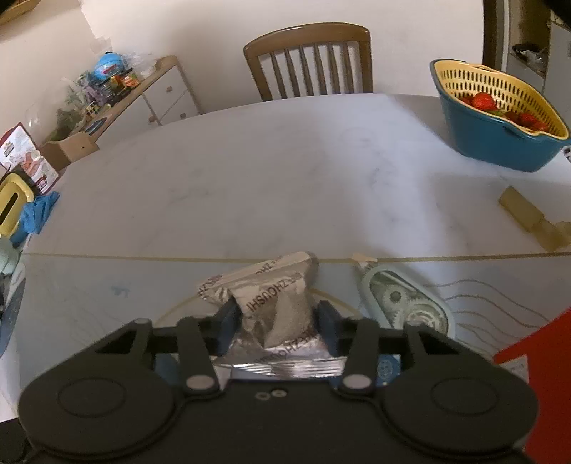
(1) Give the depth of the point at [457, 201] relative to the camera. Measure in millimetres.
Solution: 214
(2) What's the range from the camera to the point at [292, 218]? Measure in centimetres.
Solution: 25.2
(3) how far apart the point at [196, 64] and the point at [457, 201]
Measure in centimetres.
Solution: 113.8
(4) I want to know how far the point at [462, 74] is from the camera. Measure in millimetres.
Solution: 241
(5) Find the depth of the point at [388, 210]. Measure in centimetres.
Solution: 22.9
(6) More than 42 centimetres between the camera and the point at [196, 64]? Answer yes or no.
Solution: Yes.
